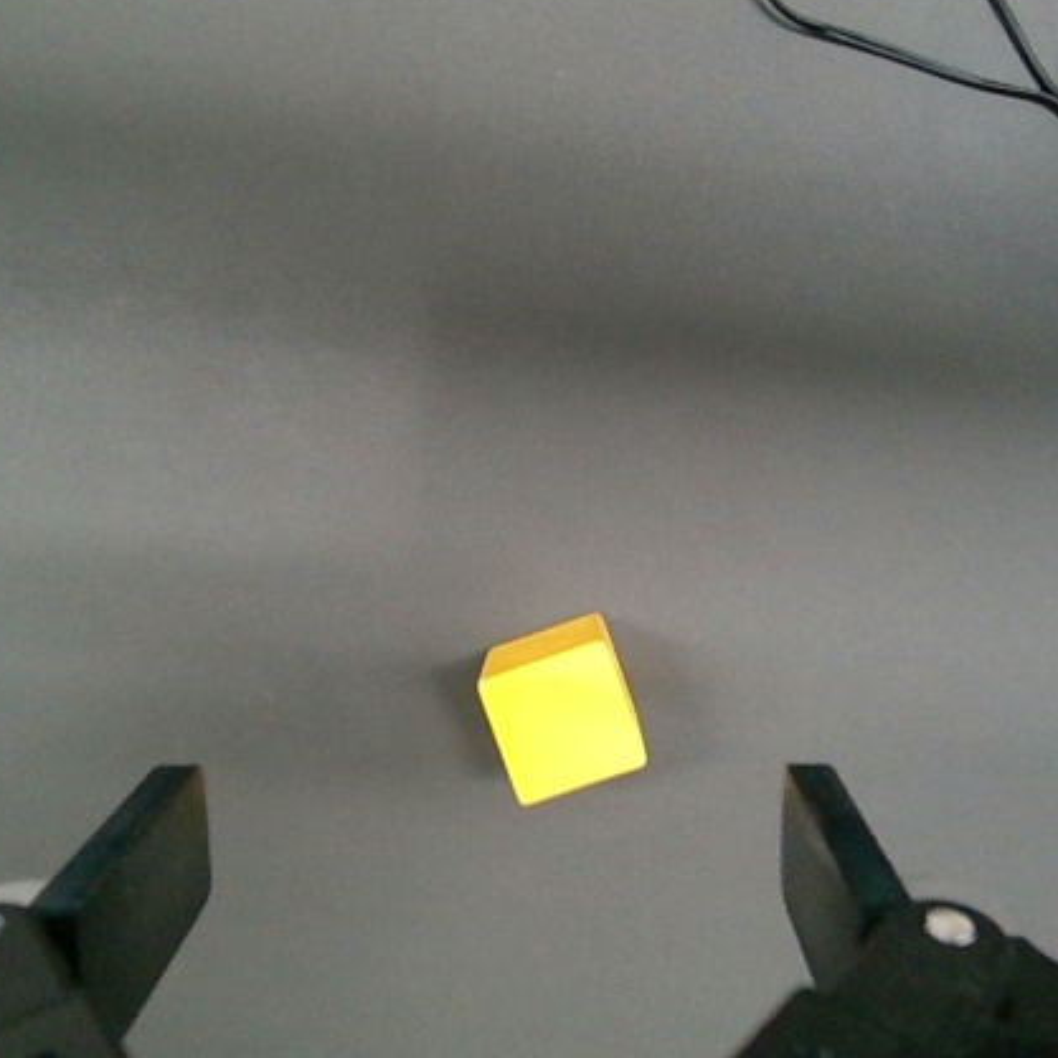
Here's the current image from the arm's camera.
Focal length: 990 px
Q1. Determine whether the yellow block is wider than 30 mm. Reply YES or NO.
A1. YES.

